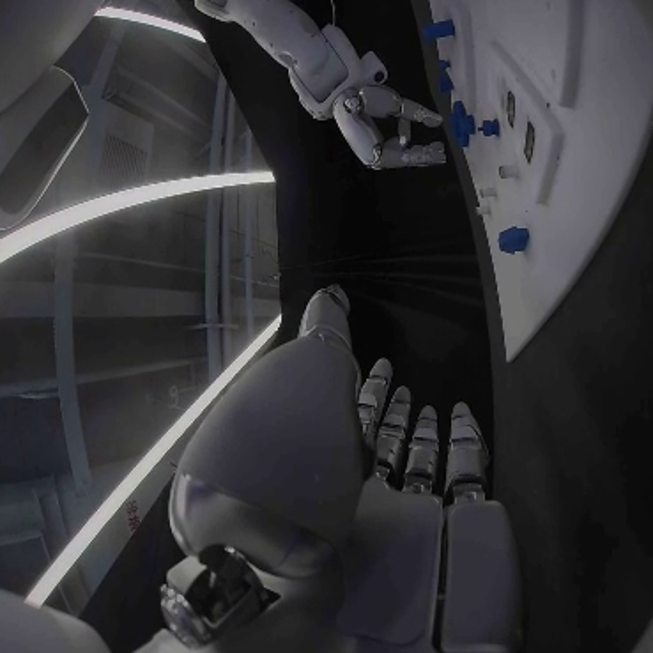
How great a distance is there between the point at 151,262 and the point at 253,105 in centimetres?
151.8

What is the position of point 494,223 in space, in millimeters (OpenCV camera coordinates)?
(165, -80, 198)

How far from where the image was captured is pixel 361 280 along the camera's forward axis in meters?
1.218

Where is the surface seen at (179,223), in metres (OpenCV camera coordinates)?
(-1.463, -0.830, 2.081)

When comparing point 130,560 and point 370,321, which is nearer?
point 130,560

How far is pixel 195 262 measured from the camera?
2252 millimetres

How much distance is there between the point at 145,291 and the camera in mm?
1740

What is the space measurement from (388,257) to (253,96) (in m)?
0.965

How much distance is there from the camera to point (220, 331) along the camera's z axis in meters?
2.164

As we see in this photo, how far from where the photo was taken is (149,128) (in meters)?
1.841

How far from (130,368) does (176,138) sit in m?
2.104

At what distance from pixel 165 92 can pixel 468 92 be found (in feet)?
10.975

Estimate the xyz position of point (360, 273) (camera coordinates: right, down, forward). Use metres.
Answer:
(0.174, -0.219, 1.239)

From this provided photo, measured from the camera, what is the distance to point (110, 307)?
147.1cm

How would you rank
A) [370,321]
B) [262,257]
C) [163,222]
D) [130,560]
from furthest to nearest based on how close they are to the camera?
[262,257]
[163,222]
[370,321]
[130,560]

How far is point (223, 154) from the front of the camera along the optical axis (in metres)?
2.382

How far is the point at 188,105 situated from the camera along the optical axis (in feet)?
7.351

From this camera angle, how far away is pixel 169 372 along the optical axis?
1962mm

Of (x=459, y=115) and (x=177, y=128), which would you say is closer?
(x=459, y=115)

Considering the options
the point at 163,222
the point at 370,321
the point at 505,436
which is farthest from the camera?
the point at 163,222

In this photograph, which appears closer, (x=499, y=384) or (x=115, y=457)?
(x=499, y=384)

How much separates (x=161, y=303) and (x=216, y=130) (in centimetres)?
174.1

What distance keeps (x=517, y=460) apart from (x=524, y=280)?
12.8 cm
